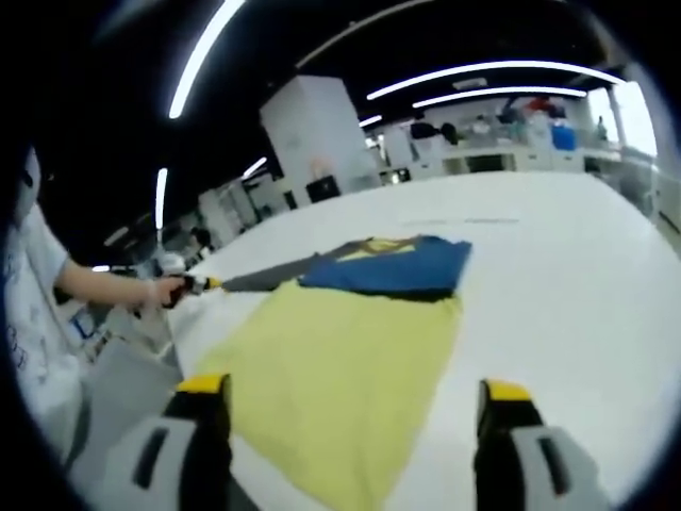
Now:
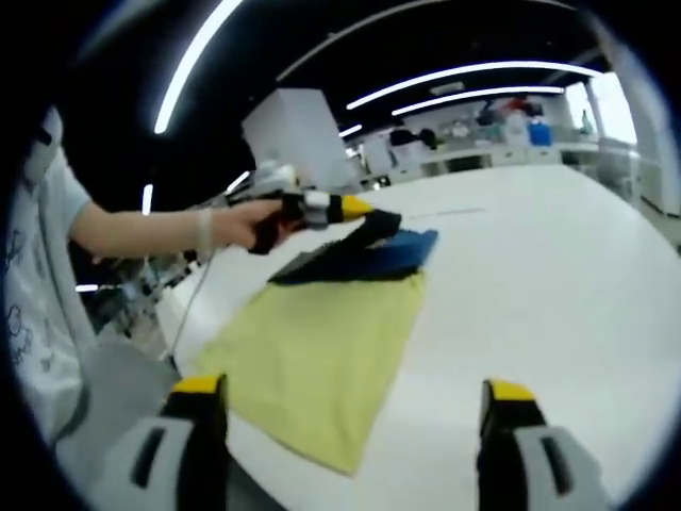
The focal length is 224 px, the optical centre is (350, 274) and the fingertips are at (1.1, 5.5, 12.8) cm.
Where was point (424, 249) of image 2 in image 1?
[458, 263]
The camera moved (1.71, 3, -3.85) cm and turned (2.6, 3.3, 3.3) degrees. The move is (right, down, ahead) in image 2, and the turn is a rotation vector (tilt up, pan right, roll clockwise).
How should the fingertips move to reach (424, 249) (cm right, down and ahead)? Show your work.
In image 1: (458, 263)
Lens distortion: small
Without the rotation = (458, 263) rotated by (-2.6, -3.3, -3.3) degrees = (442, 268)
Disparity in y = 268 - 249 = 19 px
Pixels from centre = 268 - 274 = -6 px
Depth = (focal length * move down - pixels from centre * move ahead) / disparity = (224 * 3 - (-6) * (-3.85)) / 19 = (672 - 23.1) / 19 = 648.9 / 19 = 34.2 cm
Right of the camera ≈ 11.8 cm
Down from the camera ≈ -4.1 cm
From the fingertips = (right, down, depth) - fingertips = (11.8, -4.1, 34.2) - (1.1, 5.5, 12.8) = (10.7, -9.6, 21.4) cm
If I closed now, would that point be between the fingertips? no
